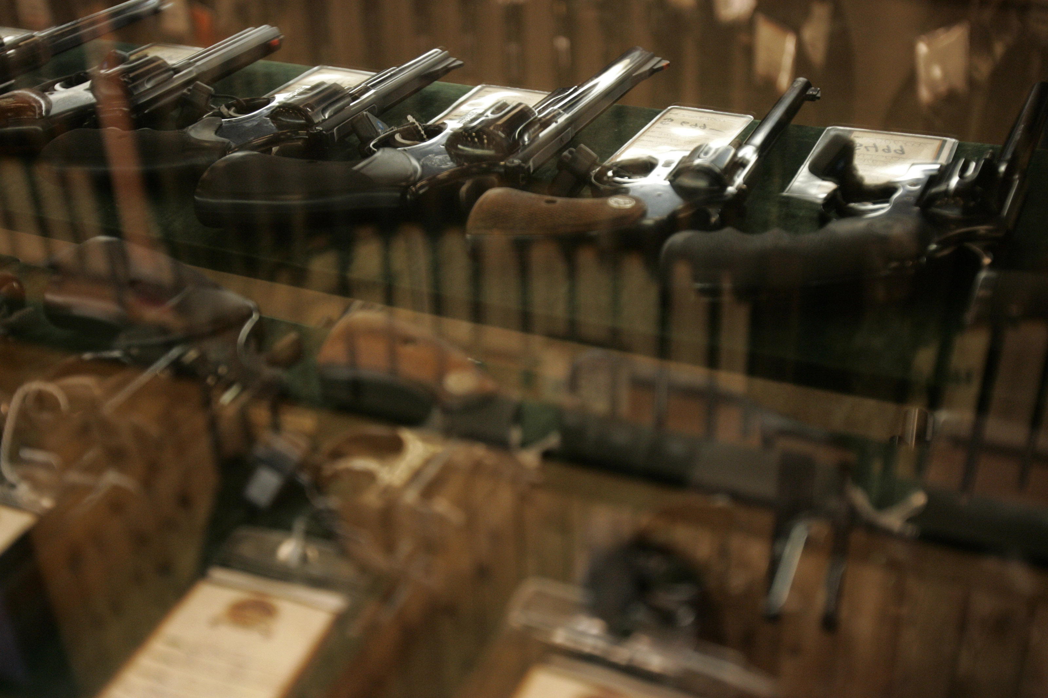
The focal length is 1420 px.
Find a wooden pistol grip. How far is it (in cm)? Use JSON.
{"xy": [550, 215], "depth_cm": 69.1}
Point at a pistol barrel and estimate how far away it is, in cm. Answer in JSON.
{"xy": [586, 102], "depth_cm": 79.7}
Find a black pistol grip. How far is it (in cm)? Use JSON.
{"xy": [799, 254], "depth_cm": 65.0}
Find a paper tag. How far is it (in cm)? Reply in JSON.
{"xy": [875, 159], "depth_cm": 74.0}
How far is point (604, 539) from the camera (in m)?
0.568
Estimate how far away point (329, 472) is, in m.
0.606
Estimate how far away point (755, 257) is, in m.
0.649
